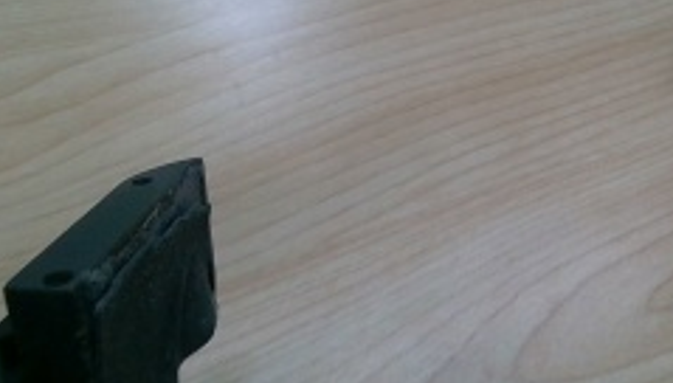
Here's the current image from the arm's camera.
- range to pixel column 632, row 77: 0.186 meters.
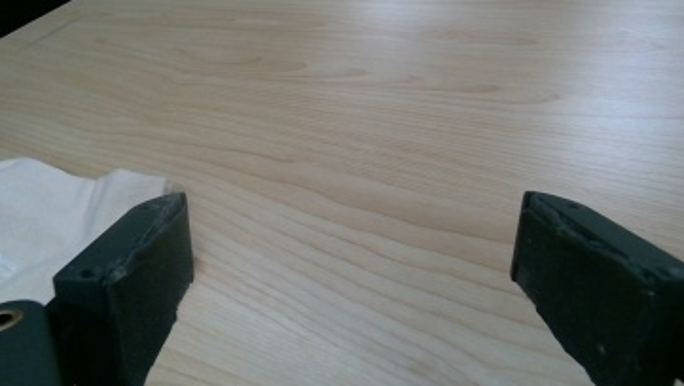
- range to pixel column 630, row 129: 0.208 meters.
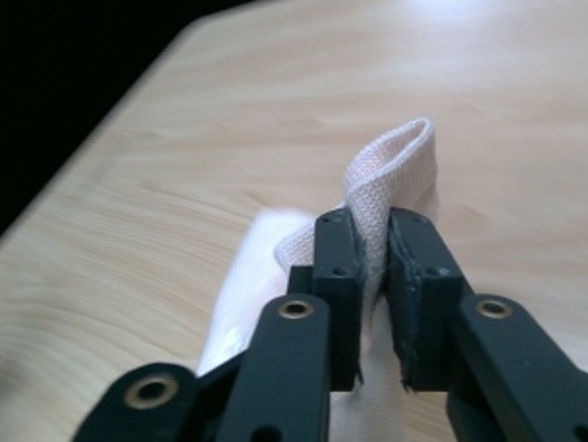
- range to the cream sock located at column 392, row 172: 0.108 meters.
